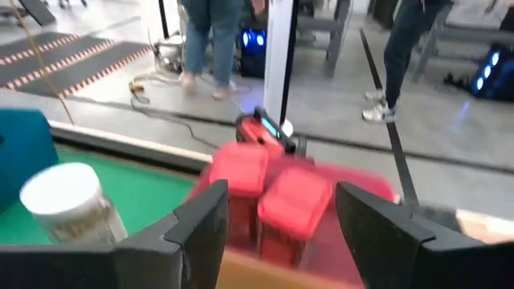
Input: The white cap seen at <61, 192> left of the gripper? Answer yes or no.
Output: yes
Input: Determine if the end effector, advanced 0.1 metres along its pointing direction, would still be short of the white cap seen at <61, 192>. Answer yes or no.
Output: no
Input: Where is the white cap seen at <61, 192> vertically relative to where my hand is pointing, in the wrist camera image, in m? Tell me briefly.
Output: Target offset 0.039 metres down.
